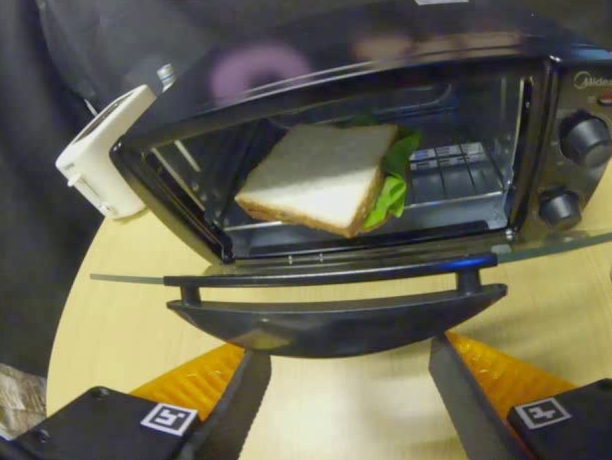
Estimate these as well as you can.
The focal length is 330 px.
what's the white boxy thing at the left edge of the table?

A toaster

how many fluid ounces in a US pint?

A US pint is 16 US fluid ounces.

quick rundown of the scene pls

A black Midea toaster oven sits on a light wood table with its door open and a sandwich with lettuce inside. A white toaster is off to the left, against dark fabric. Two orange-and-black gripper fingers with square markers come in from the bottom.

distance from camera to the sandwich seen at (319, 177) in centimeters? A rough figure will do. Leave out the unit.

23

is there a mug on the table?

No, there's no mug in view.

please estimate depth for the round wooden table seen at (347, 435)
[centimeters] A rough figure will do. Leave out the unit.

20

